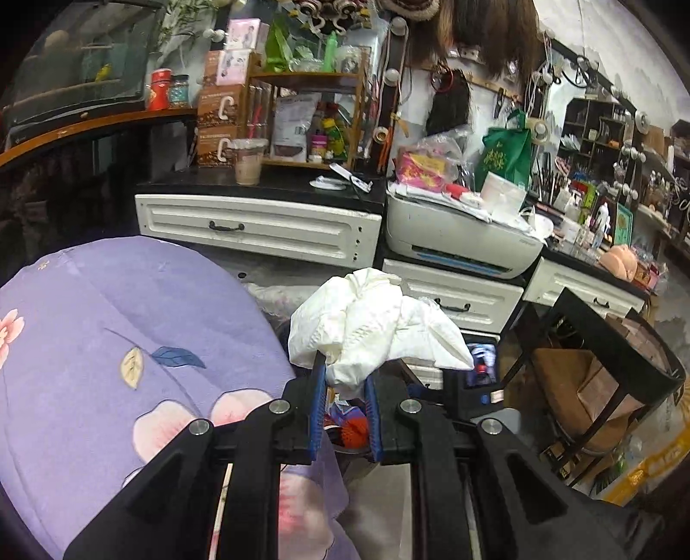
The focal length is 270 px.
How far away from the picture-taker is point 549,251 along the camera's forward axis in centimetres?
56.3

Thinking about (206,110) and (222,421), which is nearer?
(222,421)

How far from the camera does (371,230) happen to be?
0.598m

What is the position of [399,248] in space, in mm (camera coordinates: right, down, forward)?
(128, -97, 620)

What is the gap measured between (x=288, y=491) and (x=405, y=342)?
0.425 ft

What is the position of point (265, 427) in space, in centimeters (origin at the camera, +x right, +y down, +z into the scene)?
(-2.2, 3.9, 6.5)

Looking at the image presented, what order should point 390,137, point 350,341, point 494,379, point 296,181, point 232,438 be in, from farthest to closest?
1. point 390,137
2. point 296,181
3. point 494,379
4. point 350,341
5. point 232,438

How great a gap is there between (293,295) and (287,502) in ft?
1.973

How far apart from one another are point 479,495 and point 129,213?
1.547 meters

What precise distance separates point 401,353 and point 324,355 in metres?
0.030

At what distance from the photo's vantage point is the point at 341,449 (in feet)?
0.998

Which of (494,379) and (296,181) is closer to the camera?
(494,379)

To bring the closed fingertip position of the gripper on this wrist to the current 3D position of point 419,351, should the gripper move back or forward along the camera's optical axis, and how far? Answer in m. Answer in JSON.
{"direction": "back", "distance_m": 0.028}

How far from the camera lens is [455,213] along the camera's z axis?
51.3 cm

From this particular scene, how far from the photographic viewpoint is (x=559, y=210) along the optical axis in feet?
2.182

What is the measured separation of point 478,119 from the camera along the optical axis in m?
0.724

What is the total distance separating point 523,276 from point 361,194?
1.701ft

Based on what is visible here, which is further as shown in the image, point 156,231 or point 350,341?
point 156,231

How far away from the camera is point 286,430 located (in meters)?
0.067

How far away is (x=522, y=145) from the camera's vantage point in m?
0.605

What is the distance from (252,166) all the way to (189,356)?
1.742 ft

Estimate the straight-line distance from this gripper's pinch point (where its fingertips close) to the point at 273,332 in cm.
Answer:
14.5

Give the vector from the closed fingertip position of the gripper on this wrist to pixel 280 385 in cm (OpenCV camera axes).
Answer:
(-5.4, 4.5, 7.3)

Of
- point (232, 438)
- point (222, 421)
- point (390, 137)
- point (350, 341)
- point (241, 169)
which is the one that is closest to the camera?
point (232, 438)

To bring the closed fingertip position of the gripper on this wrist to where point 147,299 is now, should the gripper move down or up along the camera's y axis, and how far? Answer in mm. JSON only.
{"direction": "up", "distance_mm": 23}

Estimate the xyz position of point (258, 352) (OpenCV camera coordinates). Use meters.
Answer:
(-0.080, 0.058, 0.229)

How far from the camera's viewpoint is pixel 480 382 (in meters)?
0.217
